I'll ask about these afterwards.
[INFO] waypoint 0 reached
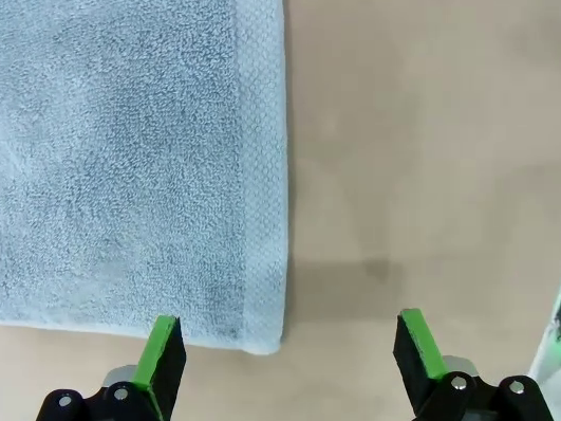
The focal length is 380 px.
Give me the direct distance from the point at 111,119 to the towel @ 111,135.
0.6 cm.
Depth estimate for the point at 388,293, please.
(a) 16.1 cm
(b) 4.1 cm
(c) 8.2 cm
a
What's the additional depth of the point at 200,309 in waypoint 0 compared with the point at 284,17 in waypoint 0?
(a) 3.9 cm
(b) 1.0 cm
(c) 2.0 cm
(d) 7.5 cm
a
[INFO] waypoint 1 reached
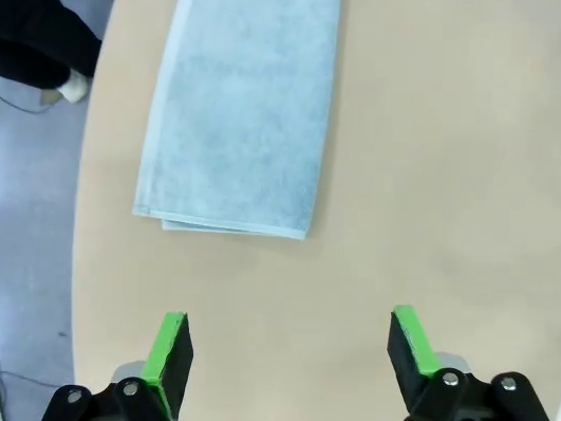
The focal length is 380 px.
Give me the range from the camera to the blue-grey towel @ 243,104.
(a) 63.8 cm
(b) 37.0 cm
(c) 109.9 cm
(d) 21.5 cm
b
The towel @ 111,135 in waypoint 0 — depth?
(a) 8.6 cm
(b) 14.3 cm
b
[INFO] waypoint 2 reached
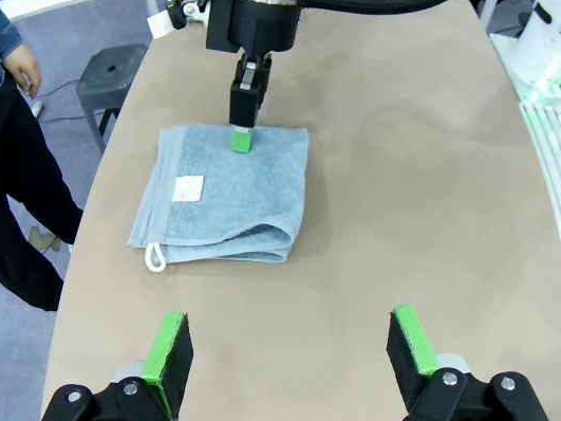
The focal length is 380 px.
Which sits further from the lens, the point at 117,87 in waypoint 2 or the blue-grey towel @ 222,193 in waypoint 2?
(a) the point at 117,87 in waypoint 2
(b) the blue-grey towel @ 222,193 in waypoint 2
a
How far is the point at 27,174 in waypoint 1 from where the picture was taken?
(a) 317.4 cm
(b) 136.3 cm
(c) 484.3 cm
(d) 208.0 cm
b
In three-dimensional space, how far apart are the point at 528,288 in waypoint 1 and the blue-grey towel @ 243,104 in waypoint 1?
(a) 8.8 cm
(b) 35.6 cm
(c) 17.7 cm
b
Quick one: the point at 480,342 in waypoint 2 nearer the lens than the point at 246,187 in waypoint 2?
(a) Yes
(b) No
a
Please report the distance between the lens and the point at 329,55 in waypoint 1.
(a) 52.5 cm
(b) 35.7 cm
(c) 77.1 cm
b
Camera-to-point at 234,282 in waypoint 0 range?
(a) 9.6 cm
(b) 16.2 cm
b
